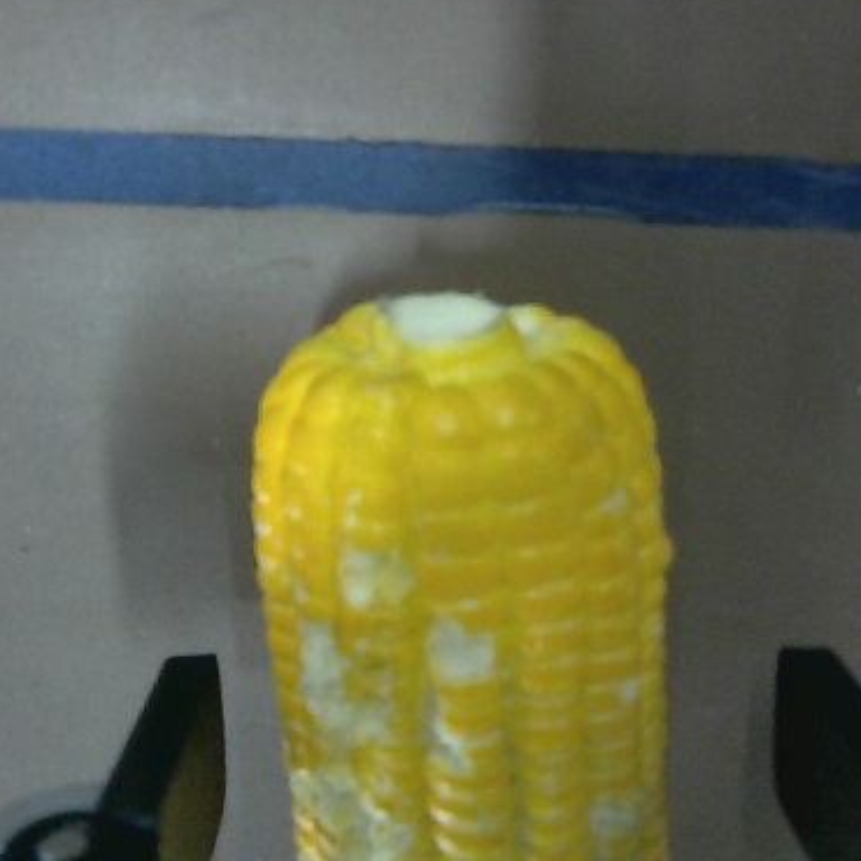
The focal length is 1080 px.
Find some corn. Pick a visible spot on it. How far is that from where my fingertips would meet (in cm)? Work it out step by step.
Where the fingertips would meet: pixel (492, 693), depth ≈ 16.0 cm
Corn: pixel (466, 548), depth ≈ 11.2 cm
Forward = object depth - fingertip depth = 11.2 - 16.0 = -4.8 cm
Right of the fingertips ≈ -0.6 cm
Down from the fingertips ≈ -3.2 cm
Total distance = √(forward² + right² + down²) = √((-4.8)² + (-0.6)² + (-3.2)²) = 5.8 cm
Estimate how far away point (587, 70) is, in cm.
14.6
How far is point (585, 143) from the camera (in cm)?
14.9
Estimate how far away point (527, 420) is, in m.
0.117
